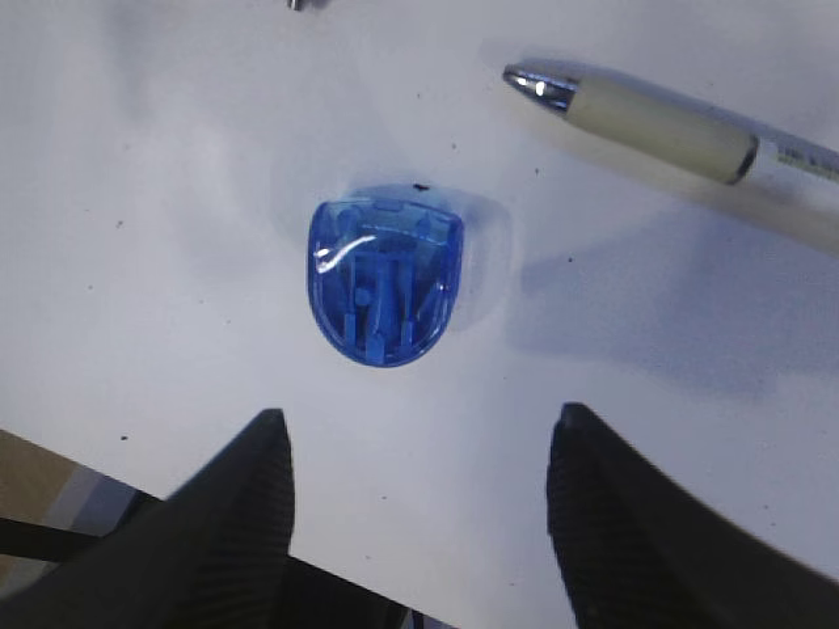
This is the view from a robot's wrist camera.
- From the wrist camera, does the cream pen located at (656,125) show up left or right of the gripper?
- Easy: right.
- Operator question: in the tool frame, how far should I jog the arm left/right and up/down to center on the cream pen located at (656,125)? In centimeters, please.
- You'd move 5 cm to the right and 5 cm up.
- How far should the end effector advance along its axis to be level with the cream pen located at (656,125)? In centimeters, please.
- Looks like 4 cm.
